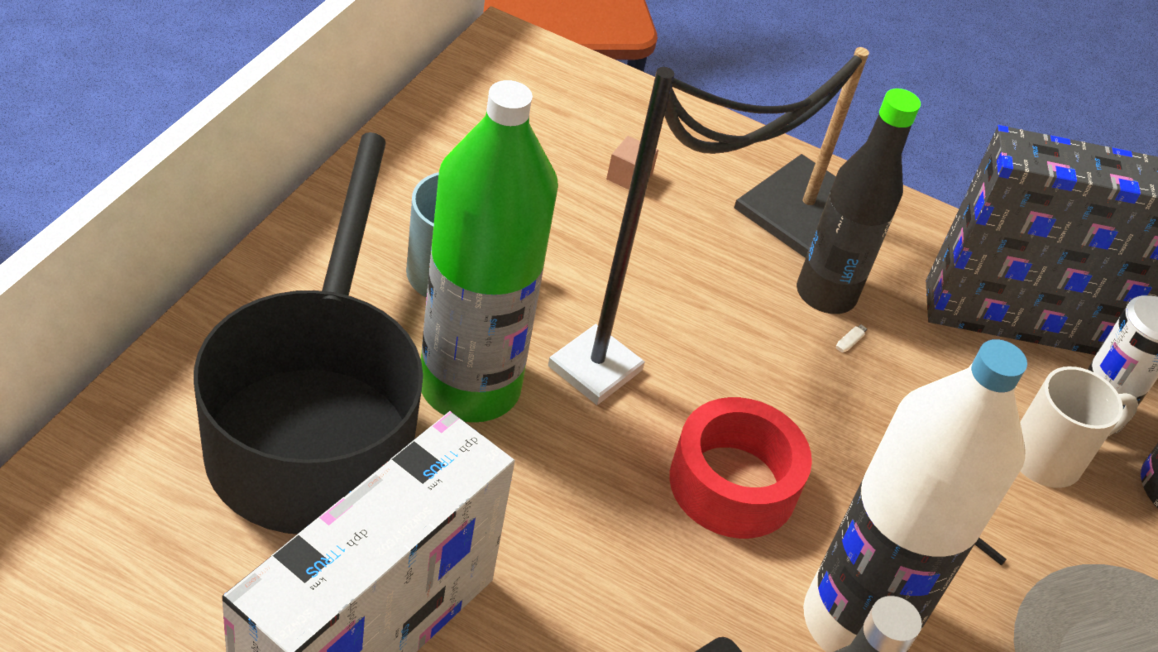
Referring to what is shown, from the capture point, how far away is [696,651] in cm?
105.7

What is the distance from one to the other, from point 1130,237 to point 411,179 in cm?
65.8

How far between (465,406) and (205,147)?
30.6cm

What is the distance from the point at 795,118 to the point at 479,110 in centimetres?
36.6

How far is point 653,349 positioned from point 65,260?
49.9 cm

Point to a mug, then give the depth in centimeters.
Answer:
(1064, 437), 118.1 centimeters

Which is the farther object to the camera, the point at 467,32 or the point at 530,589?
the point at 467,32

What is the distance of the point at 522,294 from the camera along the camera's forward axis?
108.3 cm

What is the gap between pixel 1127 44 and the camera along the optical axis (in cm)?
319.4

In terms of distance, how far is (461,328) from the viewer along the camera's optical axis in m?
1.100

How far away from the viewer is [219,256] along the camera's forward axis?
1289mm

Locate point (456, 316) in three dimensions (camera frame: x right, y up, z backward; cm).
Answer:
(-9.4, 0.7, -109.2)

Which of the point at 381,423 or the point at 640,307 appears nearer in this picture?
the point at 381,423

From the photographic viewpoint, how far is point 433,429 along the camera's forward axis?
0.977 metres

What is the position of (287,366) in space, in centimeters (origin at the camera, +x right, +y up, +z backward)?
(-24.2, -3.4, -117.9)

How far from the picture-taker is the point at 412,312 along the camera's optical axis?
1.255 metres

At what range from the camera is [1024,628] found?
110.3 centimetres

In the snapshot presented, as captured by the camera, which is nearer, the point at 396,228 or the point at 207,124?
the point at 207,124
